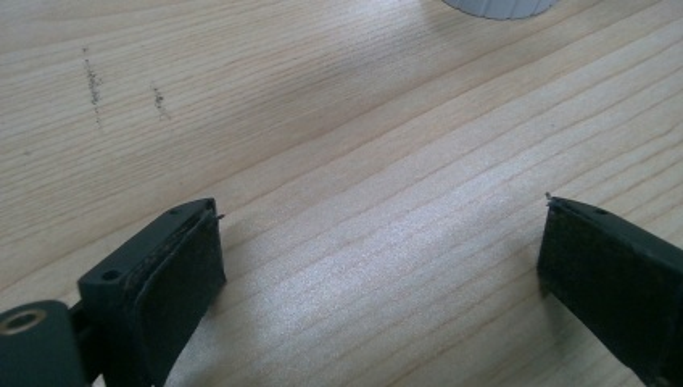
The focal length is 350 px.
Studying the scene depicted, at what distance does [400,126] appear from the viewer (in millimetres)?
117

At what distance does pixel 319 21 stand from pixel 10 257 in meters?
0.128

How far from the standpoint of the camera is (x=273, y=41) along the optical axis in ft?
0.439

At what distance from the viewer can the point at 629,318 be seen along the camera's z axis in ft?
0.214

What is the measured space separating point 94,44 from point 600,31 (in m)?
0.196

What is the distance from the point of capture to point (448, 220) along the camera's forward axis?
0.104m

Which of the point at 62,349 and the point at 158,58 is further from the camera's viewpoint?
the point at 158,58

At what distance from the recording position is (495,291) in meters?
0.095

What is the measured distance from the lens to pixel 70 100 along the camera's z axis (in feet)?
0.403

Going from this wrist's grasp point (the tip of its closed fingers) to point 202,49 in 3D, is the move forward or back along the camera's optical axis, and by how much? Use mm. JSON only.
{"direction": "forward", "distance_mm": 19}

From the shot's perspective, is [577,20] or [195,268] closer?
[195,268]

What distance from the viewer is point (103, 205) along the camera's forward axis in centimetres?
10.7

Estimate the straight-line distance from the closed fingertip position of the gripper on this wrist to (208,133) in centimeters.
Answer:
6.1

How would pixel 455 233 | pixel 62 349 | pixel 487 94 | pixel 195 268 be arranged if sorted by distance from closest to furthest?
pixel 62 349 < pixel 195 268 < pixel 455 233 < pixel 487 94

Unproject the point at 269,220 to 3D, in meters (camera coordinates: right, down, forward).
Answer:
(-0.021, 0.008, 0.104)

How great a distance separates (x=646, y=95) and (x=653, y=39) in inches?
1.14

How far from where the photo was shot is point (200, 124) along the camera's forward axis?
11.8 centimetres

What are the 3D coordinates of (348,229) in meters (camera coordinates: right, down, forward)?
(0.002, 0.011, 0.103)

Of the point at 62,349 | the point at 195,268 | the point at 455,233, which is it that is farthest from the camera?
the point at 455,233

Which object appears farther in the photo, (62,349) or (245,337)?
(245,337)

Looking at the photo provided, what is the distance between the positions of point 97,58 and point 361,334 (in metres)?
0.137

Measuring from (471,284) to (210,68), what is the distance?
0.377 ft

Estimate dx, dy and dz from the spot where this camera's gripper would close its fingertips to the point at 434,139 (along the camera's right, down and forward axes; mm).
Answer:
(21, -25, 2)

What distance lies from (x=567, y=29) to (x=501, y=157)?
0.067 m

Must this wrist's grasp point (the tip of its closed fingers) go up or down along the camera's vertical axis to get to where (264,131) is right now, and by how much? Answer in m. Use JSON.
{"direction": "up", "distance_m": 0.028}

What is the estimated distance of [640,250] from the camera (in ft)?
0.206

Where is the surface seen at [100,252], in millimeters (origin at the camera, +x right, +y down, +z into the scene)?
(-70, 17, 101)
